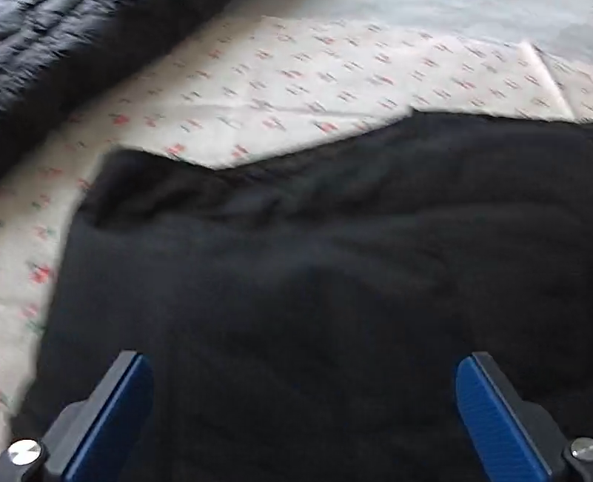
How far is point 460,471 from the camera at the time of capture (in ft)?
0.42

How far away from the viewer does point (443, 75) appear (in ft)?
1.15

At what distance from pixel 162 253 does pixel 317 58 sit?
0.25 metres

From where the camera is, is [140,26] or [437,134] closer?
[437,134]

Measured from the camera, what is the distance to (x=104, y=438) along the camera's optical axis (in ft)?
0.27

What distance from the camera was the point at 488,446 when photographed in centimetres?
8.8

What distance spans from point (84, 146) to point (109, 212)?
12.0 cm

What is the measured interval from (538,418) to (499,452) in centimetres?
1.1

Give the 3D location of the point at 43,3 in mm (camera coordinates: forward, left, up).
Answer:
(324, 230, 215)

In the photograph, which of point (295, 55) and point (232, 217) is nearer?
point (232, 217)

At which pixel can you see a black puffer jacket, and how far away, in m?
[47,49], 0.281 m

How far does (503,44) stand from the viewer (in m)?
0.40

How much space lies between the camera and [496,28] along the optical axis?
425mm

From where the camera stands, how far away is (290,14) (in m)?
0.42

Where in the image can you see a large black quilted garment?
(395, 278)

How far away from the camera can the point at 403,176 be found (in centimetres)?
23.1

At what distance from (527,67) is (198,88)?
0.992 ft

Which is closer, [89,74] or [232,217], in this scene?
[232,217]

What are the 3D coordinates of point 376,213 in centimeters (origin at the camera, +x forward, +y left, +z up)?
(21.5, -3.8, 1.3)
